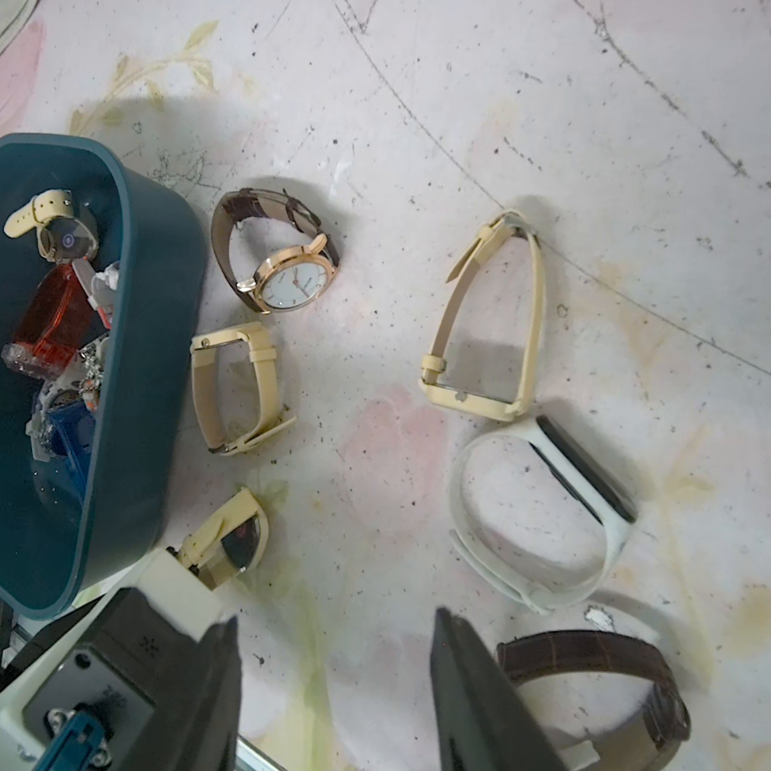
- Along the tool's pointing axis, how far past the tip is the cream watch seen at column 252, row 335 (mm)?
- That'd be 179 mm.
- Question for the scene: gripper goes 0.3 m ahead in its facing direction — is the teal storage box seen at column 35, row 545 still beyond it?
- nope
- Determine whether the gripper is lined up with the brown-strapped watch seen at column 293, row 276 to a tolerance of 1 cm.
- nope
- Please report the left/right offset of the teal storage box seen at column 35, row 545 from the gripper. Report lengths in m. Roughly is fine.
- About 0.20 m left, I think.
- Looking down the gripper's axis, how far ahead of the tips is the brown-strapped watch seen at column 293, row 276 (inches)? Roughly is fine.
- 7 in in the pointing direction.
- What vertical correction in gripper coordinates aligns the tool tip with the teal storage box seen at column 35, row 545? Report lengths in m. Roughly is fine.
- Go 0.17 m down.
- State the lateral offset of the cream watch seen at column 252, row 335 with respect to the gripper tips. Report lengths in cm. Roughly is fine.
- I'd say 4 cm left.
